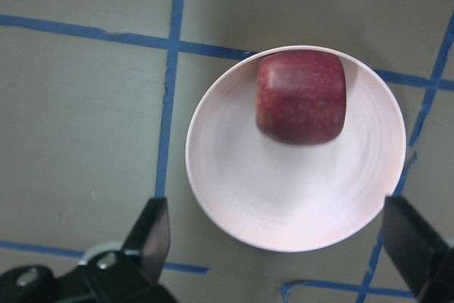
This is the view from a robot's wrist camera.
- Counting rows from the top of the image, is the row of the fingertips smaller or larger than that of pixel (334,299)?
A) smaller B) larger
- A
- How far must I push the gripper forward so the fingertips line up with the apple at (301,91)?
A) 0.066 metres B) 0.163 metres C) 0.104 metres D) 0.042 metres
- C
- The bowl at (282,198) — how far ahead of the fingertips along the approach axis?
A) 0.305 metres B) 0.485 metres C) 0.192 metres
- C
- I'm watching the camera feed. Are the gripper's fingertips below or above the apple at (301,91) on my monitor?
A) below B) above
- A
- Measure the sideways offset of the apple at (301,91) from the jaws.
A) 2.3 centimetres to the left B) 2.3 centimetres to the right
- B
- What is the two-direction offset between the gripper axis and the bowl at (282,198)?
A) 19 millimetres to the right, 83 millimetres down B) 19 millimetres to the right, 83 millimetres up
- A
